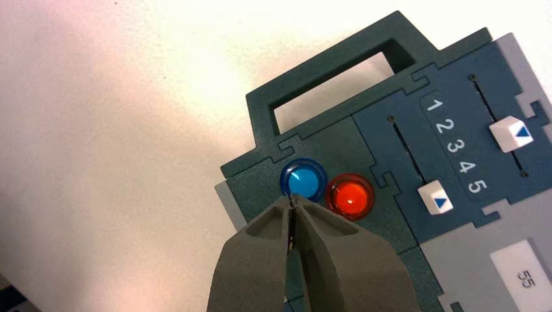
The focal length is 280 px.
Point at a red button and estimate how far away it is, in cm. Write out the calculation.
Position in the image: (349, 194)
Opposite edges: (329, 184), (372, 206)
Apparent span = √((372 - 329)² + (206 - 184)²) = 48 px
True span ≈ 3.2 cm
Depth = focal length × true span / apparent span = 280 × 3.2 / 48 = 18.7 cm
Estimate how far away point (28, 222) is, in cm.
32.4
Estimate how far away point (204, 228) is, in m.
0.296
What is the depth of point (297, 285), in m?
0.197
